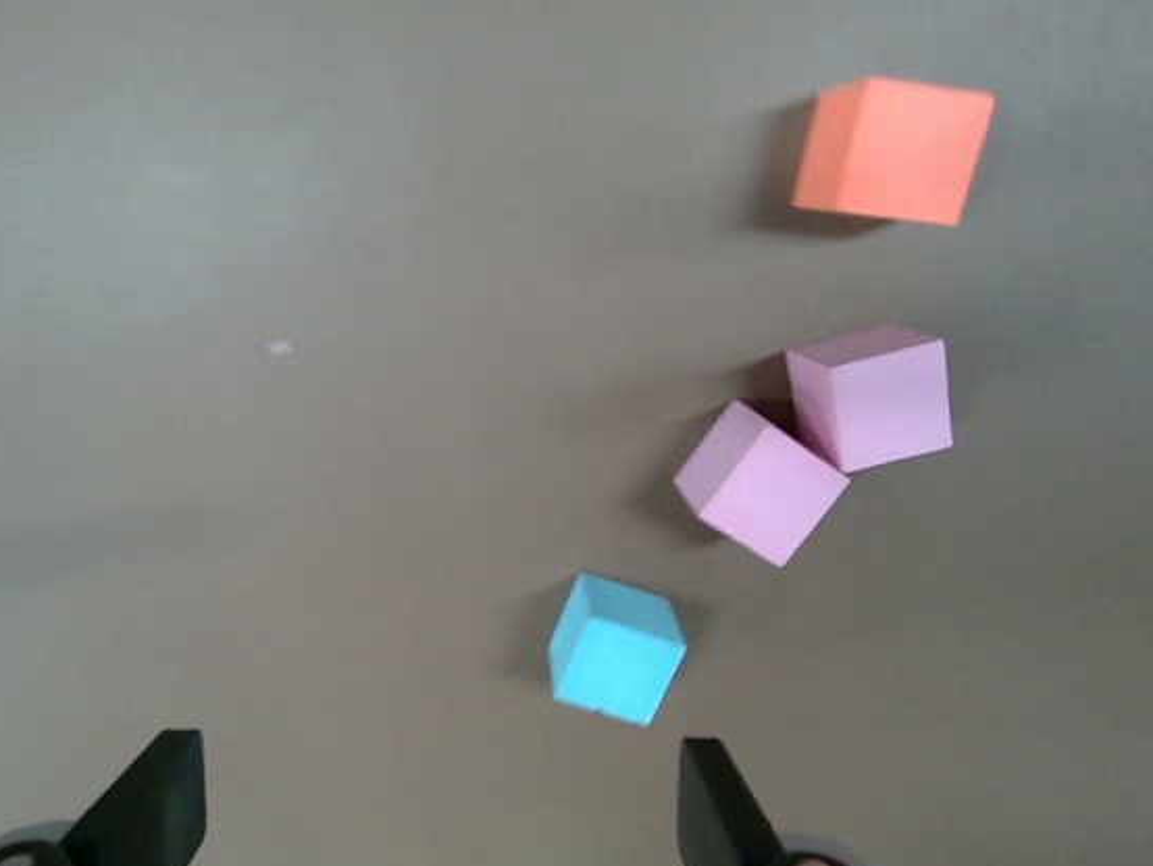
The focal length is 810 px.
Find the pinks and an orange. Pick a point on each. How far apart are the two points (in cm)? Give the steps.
Pinks: pixel (760, 481), depth: about 43.8 cm
Orange: pixel (891, 150), depth: about 38.7 cm
Offset in the image plane: about 16.7 cm
Depth offset = 43.8 - 38.7 = 5.1 cm
Distance = sqrt(offset in the image plane^2 + depth offset^2) = sqrt(16.7^2 + 5.1^2) = 17.5 cm
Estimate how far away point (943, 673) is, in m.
0.544
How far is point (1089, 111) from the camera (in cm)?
43.4
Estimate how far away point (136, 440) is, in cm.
48.7
